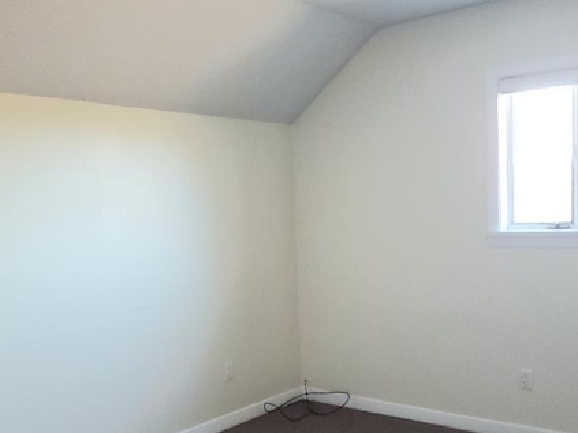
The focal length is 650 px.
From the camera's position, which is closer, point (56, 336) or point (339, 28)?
point (56, 336)

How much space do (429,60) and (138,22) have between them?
1743 mm

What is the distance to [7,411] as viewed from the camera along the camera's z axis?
114 inches

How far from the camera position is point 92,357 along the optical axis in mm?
3272

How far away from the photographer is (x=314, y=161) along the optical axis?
4.40 meters

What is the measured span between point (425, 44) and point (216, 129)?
1339 mm

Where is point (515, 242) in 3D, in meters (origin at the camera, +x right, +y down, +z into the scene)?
(1.25, 0.14, 3.58)

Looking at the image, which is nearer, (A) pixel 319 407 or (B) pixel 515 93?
(B) pixel 515 93

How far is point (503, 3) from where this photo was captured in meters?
3.59

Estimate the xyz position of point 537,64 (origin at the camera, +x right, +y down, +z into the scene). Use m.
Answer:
(1.31, -0.80, 3.48)

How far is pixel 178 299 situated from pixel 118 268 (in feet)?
1.53

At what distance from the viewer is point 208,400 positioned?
153 inches

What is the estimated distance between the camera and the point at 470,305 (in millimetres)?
3756

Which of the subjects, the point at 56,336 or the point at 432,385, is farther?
the point at 432,385

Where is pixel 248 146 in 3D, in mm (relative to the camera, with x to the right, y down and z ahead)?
(-265, -447, 4214)

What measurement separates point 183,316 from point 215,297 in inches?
10.8

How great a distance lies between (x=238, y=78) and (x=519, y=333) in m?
2.14

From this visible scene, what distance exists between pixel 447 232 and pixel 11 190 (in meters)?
2.37

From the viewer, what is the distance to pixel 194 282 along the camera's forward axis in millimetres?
3836

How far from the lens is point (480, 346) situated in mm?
3731

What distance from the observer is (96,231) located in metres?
3.31
